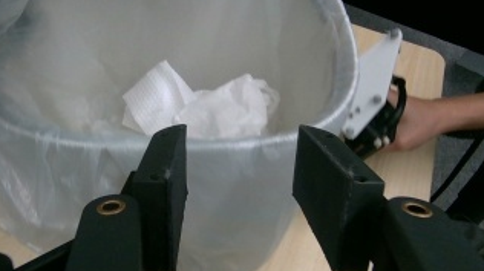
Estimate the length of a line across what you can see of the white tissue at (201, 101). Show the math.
Real size ≈ 12.8 cm
Edge pixels: (124, 95), (274, 107)
Apparent size = sqrt((274 - 124)^2 + (107 - 95)^2) = 150 px
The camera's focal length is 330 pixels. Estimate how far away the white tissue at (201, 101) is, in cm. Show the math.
Depth = focal length * real size / apparent size = 330 * 12.8 / 150 = 28.2 cm
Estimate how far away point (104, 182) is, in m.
0.15
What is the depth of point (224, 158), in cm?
14.4
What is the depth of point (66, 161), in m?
0.14
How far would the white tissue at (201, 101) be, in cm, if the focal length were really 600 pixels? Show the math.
Depth = focal length * real size / apparent size = 600 * 12.8 / 150 = 51.2 cm
